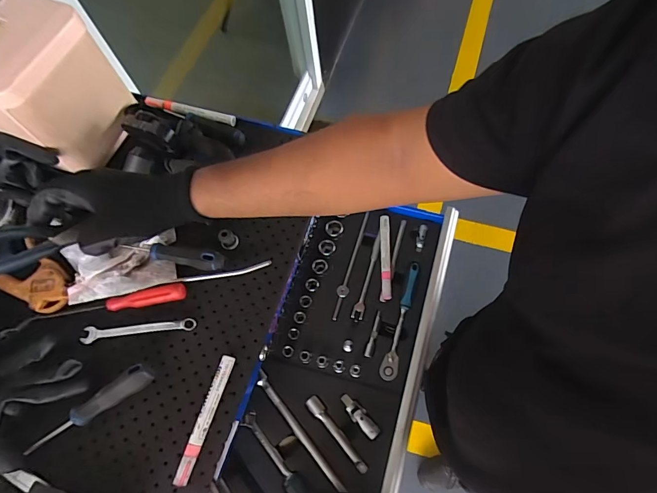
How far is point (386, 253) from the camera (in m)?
0.599
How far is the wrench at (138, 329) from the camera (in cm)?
47.7
